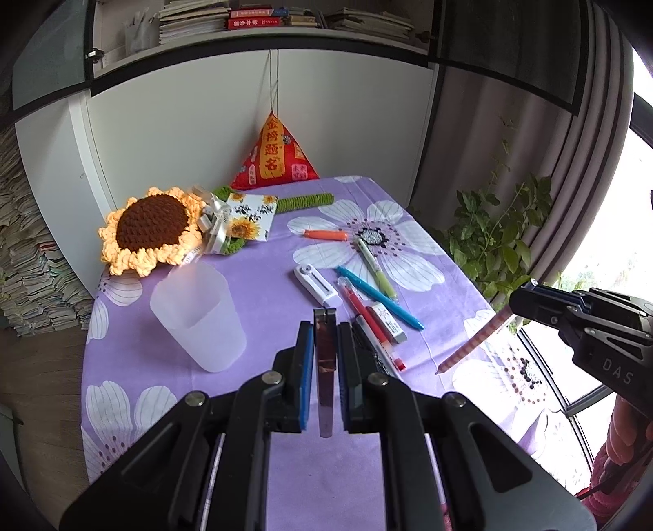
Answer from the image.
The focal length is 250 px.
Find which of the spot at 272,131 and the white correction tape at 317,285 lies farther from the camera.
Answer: spot at 272,131
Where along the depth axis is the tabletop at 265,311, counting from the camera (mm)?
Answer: 296
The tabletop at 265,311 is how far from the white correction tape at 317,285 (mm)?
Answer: 72
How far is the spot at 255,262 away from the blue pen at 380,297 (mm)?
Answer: 181
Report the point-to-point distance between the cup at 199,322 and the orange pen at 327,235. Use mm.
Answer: 256
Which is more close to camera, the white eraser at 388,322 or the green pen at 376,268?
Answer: white eraser
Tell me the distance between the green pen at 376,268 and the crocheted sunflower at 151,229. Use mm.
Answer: 334
